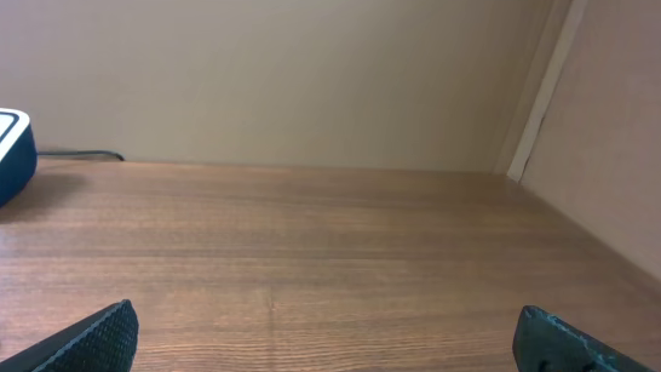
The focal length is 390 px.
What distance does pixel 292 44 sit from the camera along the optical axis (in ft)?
1.832

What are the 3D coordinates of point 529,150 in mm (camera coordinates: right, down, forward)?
(367, -65, 724)

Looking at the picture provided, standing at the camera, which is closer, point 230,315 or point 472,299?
point 230,315

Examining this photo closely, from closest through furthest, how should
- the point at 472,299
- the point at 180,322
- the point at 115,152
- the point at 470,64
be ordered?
the point at 180,322, the point at 472,299, the point at 115,152, the point at 470,64

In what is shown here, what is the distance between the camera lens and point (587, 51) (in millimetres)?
615

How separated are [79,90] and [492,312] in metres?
0.579

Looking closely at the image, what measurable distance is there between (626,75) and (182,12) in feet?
2.037

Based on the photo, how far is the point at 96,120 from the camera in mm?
546

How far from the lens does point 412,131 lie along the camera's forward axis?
2.194ft

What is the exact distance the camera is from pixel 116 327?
86 millimetres

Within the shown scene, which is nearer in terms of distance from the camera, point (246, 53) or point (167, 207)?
point (167, 207)

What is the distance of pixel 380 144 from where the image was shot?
0.666 meters

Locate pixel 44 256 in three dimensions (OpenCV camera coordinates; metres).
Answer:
(-0.274, 0.067, 0.371)

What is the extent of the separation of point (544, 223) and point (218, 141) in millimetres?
507

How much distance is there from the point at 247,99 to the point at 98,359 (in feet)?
1.748

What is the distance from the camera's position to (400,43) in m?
0.593

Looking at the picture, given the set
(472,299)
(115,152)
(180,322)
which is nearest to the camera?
(180,322)

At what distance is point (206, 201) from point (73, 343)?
0.445 meters

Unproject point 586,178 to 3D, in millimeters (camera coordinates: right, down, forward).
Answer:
(396, -12, 608)

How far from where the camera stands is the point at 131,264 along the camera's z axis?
37.8 centimetres

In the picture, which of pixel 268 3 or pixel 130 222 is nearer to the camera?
pixel 130 222

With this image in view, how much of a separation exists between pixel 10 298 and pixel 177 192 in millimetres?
221

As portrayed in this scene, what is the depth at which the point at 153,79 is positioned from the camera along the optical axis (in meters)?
0.538
